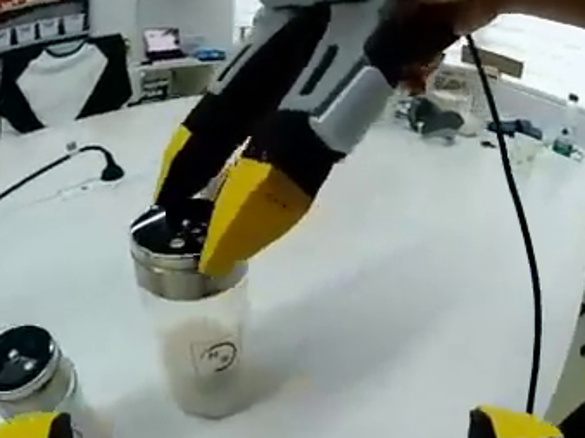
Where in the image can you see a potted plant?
not in view

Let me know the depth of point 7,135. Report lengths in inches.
34.9 inches

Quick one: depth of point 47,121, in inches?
37.0 inches

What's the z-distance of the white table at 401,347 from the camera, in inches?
10.2 inches

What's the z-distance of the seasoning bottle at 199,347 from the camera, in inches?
6.4 inches

